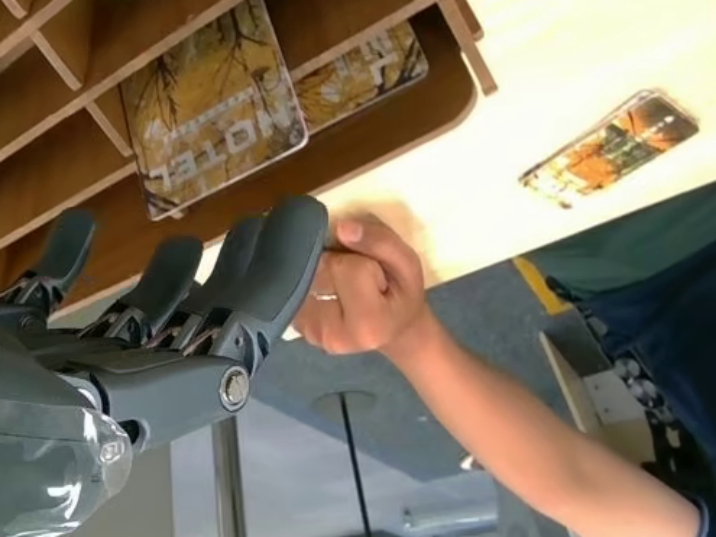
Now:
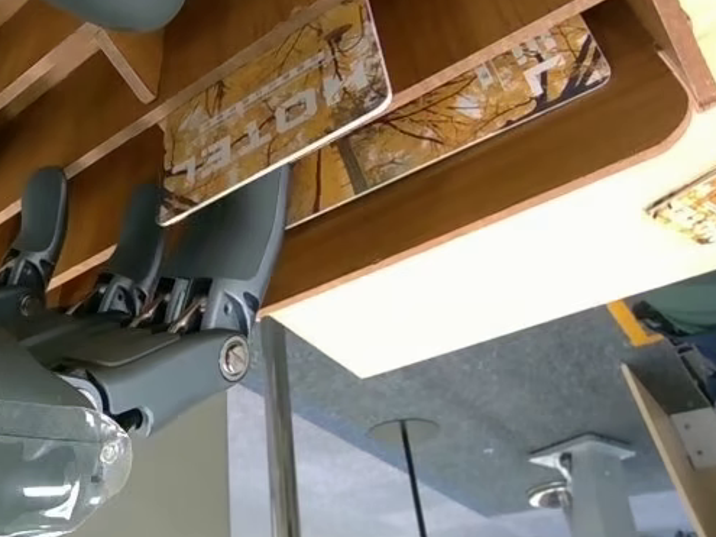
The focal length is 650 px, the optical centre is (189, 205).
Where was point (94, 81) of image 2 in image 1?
[34, 72]
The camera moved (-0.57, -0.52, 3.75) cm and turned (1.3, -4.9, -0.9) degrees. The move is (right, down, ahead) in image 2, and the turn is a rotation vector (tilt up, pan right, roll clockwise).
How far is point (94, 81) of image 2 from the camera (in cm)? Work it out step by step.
In image 1: (34, 72)
Lens distortion: small
Corrected for the turn = (34, 72) rotated by (-1.3, 4.9, 0.9) degrees = (94, 87)
Disparity in y = 87 − 81 = 6 px, too small to triangulate
Depth ≈ 18.9 cm
